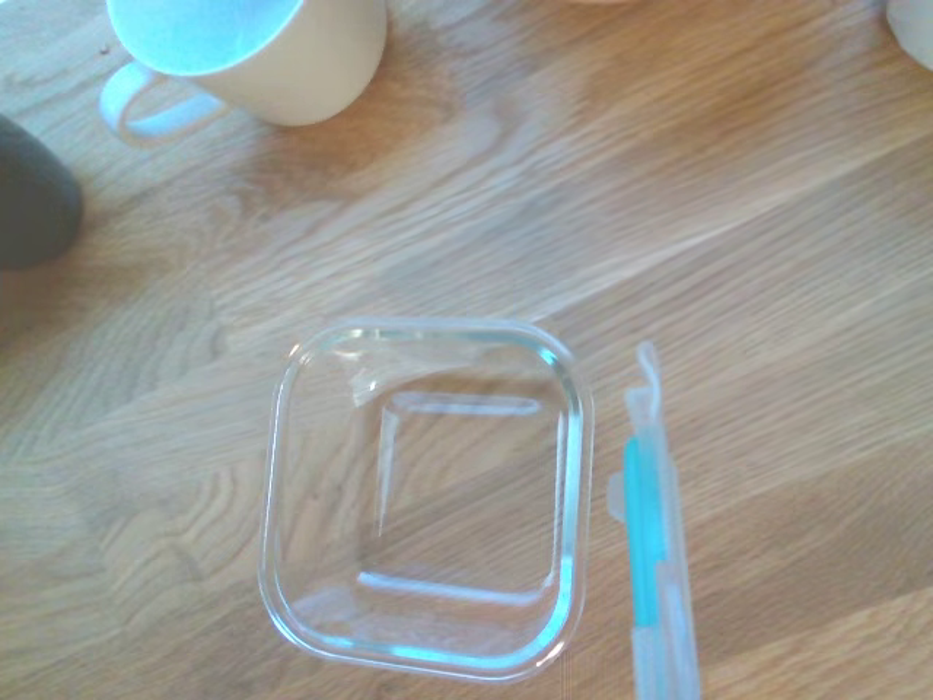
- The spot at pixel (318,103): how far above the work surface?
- 2.2 centimeters
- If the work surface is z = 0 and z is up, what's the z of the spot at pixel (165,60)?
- 7.4 centimeters
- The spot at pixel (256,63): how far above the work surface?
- 7.7 centimeters
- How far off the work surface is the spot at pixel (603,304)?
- 0.0 centimeters
